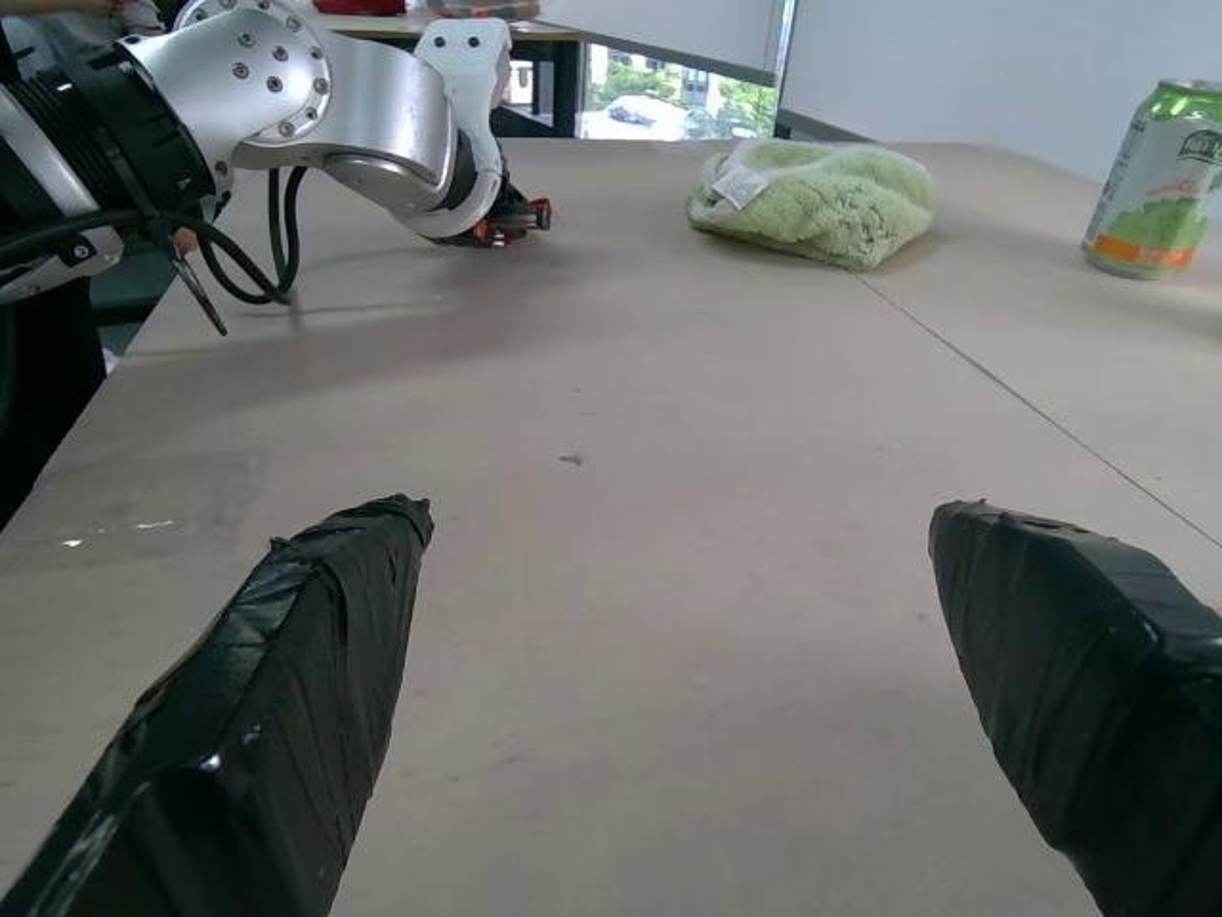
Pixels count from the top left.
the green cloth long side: 14.9 centimetres
